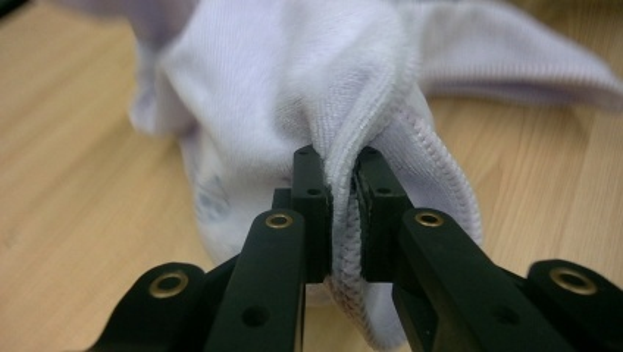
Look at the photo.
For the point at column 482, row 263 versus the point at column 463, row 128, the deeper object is the point at column 463, row 128.
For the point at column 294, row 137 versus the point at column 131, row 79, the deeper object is the point at column 131, row 79.
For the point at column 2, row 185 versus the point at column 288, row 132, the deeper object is the point at column 2, row 185.
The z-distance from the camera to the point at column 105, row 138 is 22.1 cm.
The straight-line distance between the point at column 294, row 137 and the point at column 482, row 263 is 8.0 cm.
